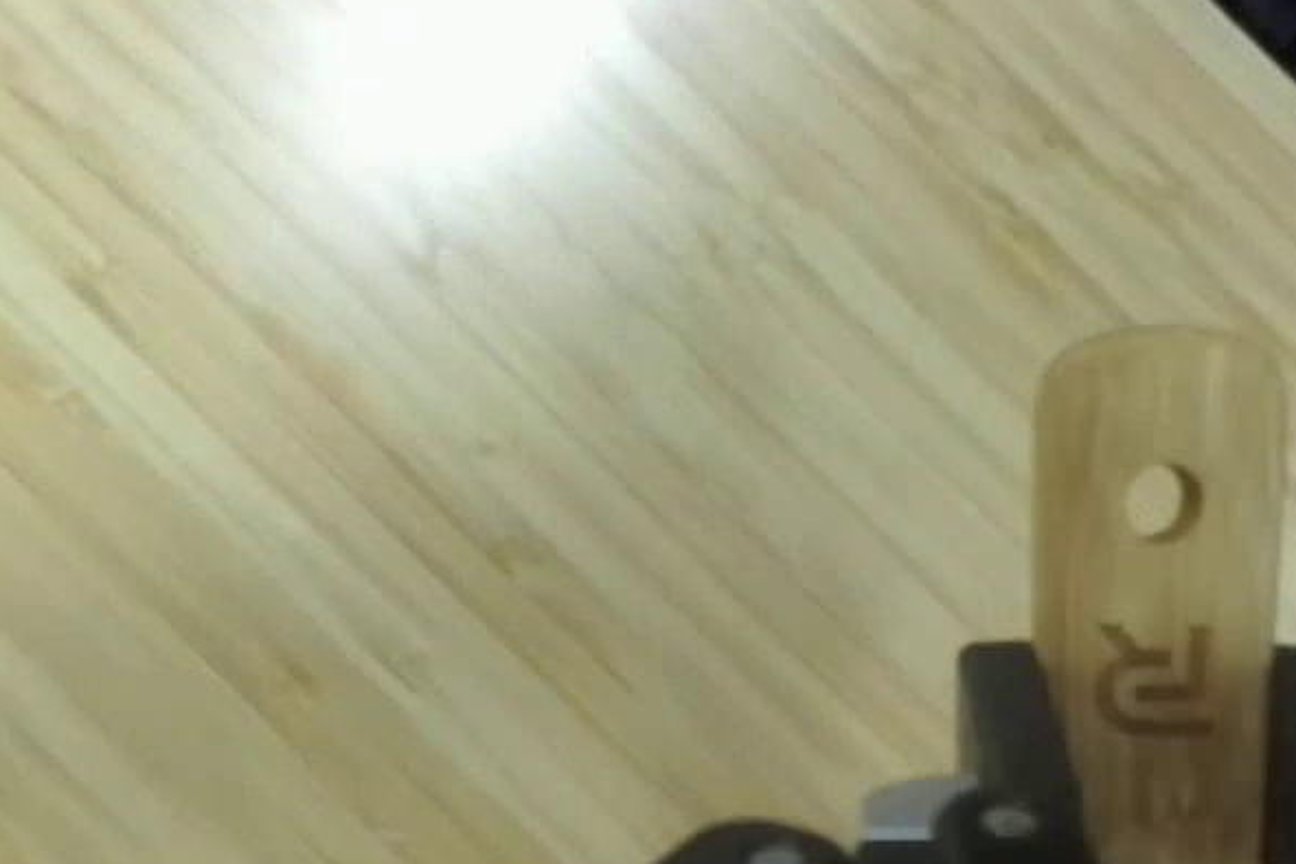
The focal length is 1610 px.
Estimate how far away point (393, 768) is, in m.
0.22
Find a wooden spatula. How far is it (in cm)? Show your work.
Position in the image: (1161, 402)
Endpoints: (1049, 681), (1266, 681)
Size in the image = 1266 - 1049 = 217 px
Actual size ≈ 2.2 cm
Depth = focal length × actual size / size in the image = 1610 × 2.2 / 217 = 16.3 cm
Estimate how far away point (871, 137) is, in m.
0.23
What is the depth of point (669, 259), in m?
0.23
